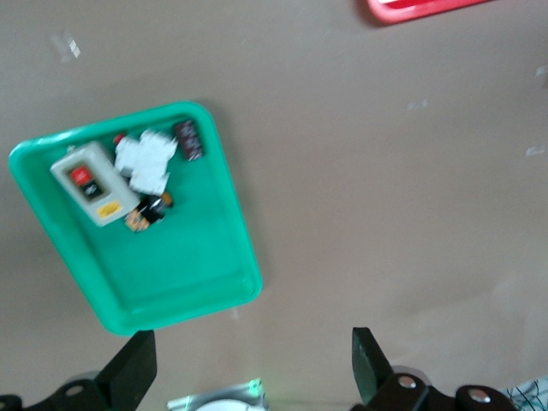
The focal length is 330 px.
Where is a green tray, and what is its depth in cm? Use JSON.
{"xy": [189, 267], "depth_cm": 54.3}
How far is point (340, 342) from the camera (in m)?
0.671
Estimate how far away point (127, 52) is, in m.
0.409
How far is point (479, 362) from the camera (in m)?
0.771
